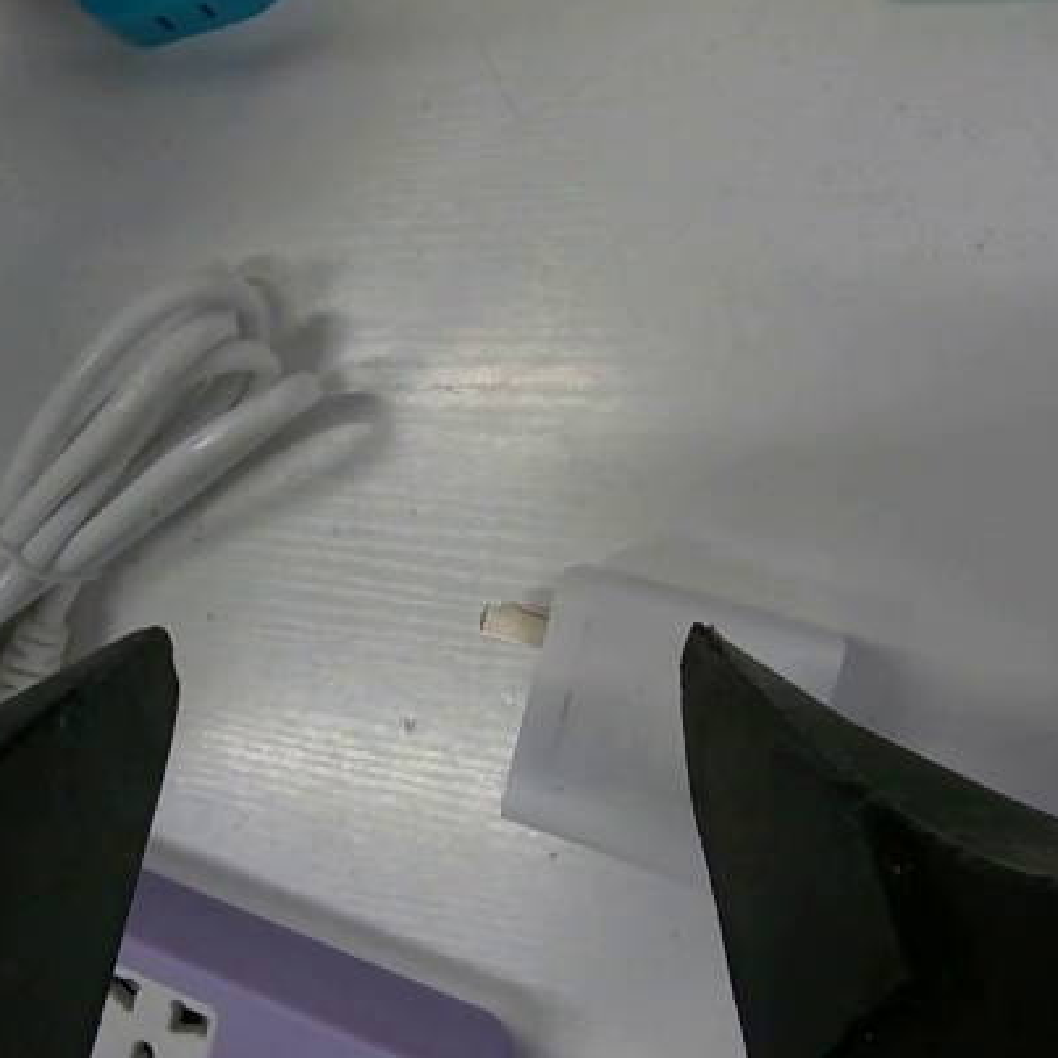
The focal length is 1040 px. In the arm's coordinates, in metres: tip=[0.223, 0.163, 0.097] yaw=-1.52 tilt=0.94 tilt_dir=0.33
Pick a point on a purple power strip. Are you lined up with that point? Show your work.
Purple power strip: at (308, 1056)
Where the gripper would land if it went straight down: (543, 628)
Gap right in the image ≈ -0.053 m
Gap up in the image ≈ -0.094 m
Image right, in the arm's axes = (cos(yaw), sin(yaw)) = (cos(-1.52), sin(-1.52)) = (0.051, -0.999)
Image up, in the arm's axes = (-sin(yaw), cos(yaw)) = (0.999, 0.051)
Move = gap right * image right + gap up * image up = -0.053 * (0.051, -0.999) + (-0.094) * (0.999, 0.051) = (-0.097, 0.048) m
Goal = tip + move = (0.223, 0.163) + (-0.097, 0.048) = (0.126, 0.211) m
Distance to move = sqrt((-0.097)^2 + 0.048^2) = 0.108 m
Lined up (within 0.02 m)? 0.108 >= 0.02, so no
